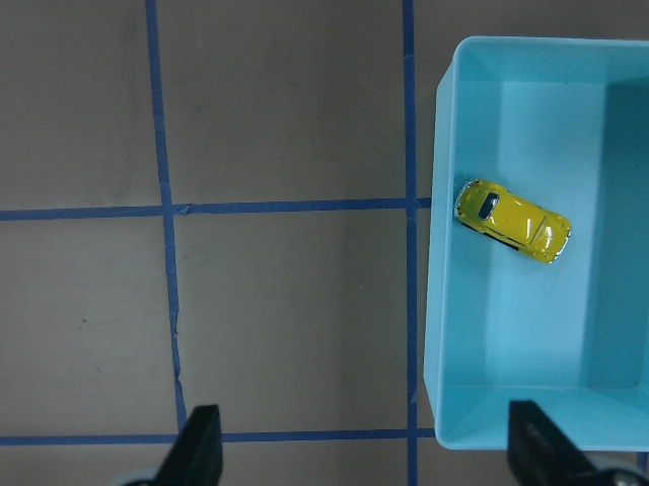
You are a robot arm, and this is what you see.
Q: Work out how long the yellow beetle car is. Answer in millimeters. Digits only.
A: 109
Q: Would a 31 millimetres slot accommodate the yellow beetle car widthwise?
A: No.
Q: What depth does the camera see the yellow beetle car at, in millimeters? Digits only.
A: 425
